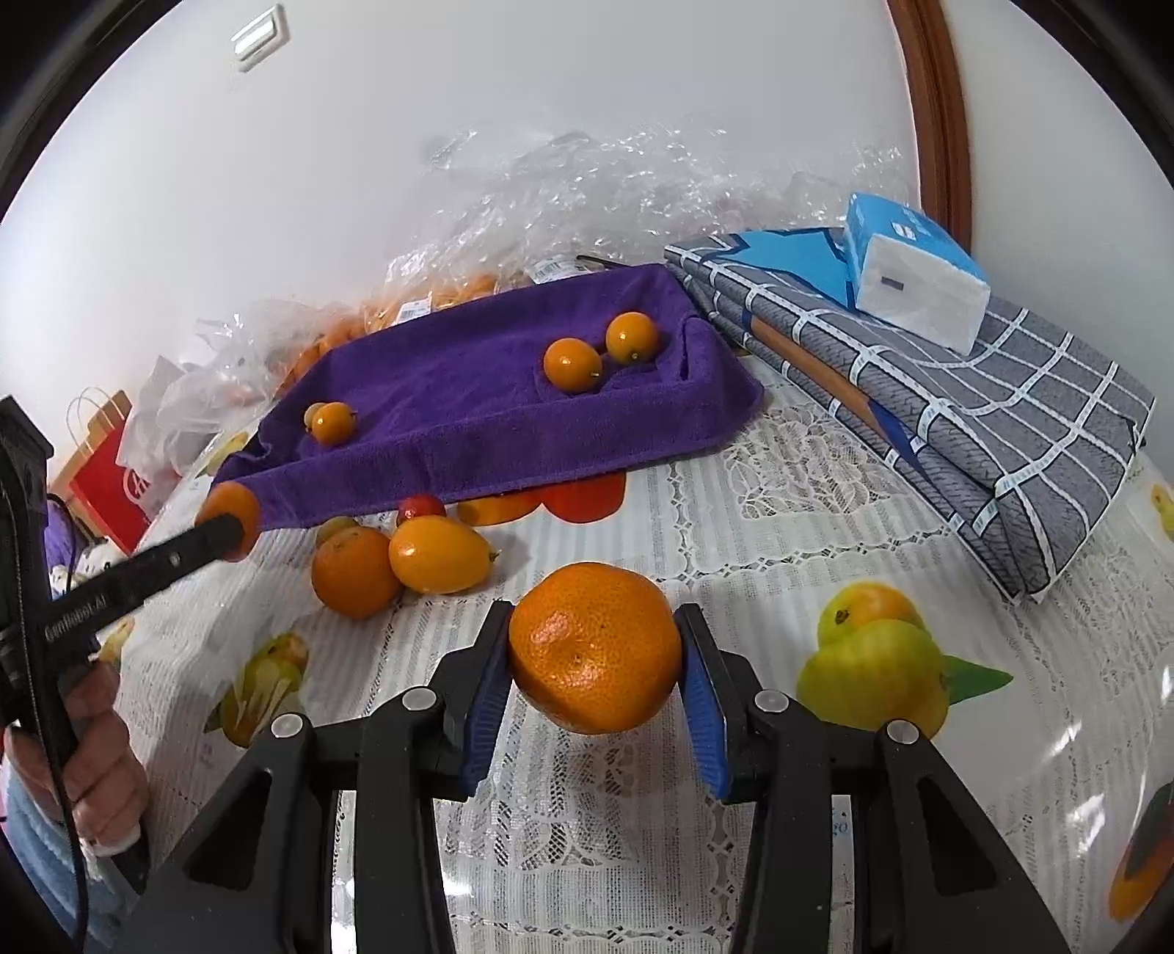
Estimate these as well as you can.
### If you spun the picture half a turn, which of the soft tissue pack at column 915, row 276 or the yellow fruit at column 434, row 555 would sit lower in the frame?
The soft tissue pack

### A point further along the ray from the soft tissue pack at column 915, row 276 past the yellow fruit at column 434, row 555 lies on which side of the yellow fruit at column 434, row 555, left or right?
Left

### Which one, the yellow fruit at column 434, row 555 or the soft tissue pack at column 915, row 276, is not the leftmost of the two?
The soft tissue pack

